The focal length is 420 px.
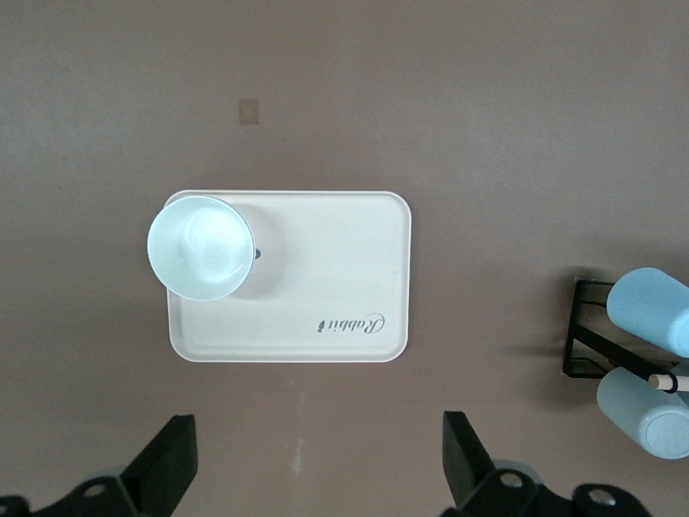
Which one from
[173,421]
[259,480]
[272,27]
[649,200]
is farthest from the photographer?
[259,480]

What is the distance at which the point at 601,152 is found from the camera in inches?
20.24

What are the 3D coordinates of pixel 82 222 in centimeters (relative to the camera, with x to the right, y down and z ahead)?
(-33.1, -5.1, 51.6)

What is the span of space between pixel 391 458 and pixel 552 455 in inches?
8.92

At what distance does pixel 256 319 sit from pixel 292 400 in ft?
0.396

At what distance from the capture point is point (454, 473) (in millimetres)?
131

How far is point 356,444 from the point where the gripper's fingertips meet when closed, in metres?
0.447

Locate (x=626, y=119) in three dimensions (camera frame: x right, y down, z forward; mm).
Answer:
(342, -177, 508)

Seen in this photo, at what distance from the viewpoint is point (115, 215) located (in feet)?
1.692

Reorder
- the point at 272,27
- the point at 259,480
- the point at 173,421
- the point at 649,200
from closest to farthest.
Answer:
the point at 173,421 → the point at 272,27 → the point at 649,200 → the point at 259,480

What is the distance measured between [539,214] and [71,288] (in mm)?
603

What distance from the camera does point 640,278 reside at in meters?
0.458

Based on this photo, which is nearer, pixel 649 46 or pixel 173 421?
pixel 173 421

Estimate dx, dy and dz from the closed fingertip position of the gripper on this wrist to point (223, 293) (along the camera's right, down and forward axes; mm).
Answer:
(-133, -27, 317)

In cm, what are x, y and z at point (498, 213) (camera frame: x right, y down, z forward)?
(19.0, -6.2, 52.4)

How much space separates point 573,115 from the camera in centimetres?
50.7

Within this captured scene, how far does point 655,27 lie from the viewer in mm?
492

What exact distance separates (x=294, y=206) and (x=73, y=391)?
0.386 m

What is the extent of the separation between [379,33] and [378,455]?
541 mm

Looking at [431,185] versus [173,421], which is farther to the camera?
[431,185]

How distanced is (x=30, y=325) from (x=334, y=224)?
0.415 meters

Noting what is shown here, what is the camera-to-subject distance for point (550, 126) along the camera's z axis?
50.8 centimetres

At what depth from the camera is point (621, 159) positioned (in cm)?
51.6

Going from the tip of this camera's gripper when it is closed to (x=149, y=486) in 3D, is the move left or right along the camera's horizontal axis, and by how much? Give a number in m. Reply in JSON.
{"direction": "left", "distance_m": 0.045}

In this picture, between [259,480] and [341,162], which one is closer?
[341,162]

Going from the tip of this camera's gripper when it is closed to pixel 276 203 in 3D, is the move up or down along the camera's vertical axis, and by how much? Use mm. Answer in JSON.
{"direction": "up", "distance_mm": 137}

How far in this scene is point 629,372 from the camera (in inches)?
18.35
